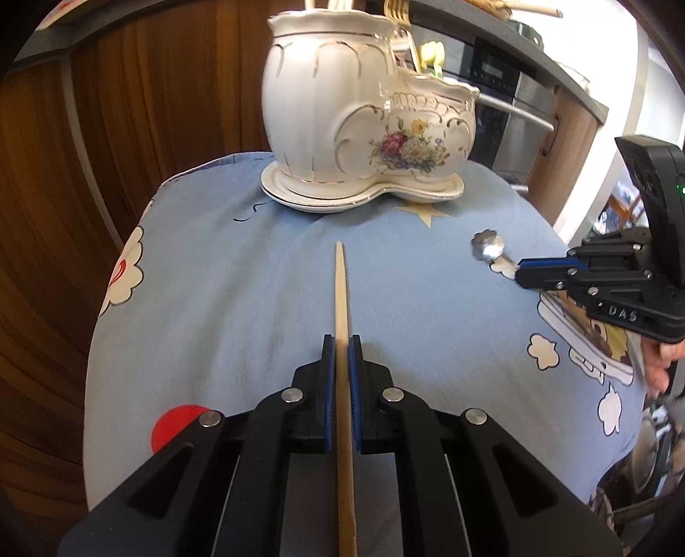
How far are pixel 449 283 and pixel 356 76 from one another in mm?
140

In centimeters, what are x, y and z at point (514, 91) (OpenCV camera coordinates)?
(40.4, -43.7, 38.6)

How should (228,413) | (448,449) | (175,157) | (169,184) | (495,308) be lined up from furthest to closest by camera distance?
1. (175,157)
2. (169,184)
3. (495,308)
4. (228,413)
5. (448,449)

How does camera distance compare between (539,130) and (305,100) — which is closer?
(305,100)

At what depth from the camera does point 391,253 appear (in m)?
0.18

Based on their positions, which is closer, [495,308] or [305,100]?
[305,100]

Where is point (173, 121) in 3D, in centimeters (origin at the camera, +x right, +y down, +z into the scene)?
(-24.9, -23.9, 28.2)

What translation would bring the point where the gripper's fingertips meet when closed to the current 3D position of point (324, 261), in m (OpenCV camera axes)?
(-0.009, -0.047, 0.034)

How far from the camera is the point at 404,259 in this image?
174mm

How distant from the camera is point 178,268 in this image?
0.15m

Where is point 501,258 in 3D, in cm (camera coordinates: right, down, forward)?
(13.4, -1.9, 18.9)

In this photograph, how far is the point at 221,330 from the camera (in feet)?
0.40

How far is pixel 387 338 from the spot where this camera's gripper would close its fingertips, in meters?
0.03

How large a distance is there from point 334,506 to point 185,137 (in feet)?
1.49

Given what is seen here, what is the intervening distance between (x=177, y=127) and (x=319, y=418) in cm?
42.5

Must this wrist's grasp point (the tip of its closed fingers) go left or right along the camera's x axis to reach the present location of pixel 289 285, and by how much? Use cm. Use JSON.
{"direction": "left", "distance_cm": 2.9}

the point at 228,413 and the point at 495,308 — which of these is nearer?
the point at 228,413

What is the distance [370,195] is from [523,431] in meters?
0.18

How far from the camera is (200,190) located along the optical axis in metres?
0.20

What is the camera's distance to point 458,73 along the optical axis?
34.4 centimetres

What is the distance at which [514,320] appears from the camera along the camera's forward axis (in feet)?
0.48

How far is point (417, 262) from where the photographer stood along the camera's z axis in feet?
0.57

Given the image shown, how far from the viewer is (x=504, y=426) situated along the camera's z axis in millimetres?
101

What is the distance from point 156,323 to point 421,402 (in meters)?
0.14

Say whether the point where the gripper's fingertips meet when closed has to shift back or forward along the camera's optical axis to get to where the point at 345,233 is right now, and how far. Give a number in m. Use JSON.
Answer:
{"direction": "forward", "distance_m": 0.054}

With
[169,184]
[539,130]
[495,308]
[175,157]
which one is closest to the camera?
[495,308]

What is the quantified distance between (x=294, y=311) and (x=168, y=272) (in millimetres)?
89
